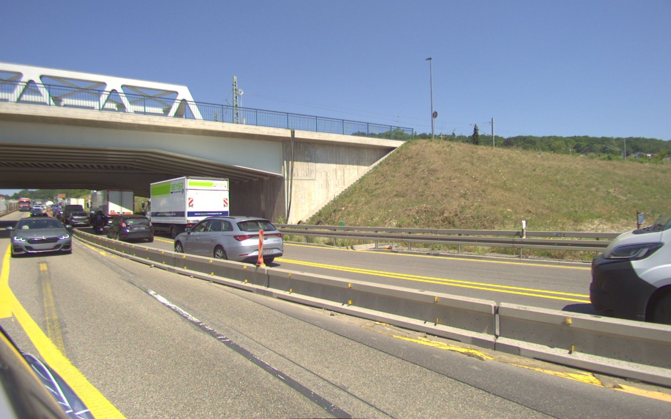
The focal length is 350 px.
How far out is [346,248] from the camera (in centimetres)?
1637

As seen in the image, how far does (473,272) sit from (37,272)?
37.7 ft

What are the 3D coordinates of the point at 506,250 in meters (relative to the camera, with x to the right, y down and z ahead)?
(6.85, 1.60, 13.54)

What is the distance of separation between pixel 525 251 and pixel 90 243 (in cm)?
1984

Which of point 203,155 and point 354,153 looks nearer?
point 203,155

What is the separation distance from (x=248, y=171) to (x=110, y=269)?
1792 cm

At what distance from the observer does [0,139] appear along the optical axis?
20.5 m

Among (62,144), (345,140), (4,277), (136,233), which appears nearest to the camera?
(4,277)

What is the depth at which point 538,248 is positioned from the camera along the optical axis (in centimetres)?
1071

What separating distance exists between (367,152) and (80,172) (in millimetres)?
39666

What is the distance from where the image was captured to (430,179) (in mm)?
23297

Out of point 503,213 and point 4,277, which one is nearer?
point 4,277

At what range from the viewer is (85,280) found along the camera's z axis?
8.17 metres

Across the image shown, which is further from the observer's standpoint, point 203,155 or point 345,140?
point 345,140

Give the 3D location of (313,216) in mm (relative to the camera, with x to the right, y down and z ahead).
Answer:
(-1325, 628, 27329)

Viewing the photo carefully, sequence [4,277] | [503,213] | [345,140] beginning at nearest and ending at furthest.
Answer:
1. [4,277]
2. [503,213]
3. [345,140]

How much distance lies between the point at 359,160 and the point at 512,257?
2002cm

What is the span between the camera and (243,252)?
8919mm

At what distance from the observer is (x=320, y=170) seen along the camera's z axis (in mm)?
29219

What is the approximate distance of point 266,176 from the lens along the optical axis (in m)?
29.8

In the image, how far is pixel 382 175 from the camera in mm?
26905

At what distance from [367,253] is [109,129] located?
63.2 ft

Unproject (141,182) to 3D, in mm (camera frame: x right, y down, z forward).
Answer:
(-27665, -3746, 51013)
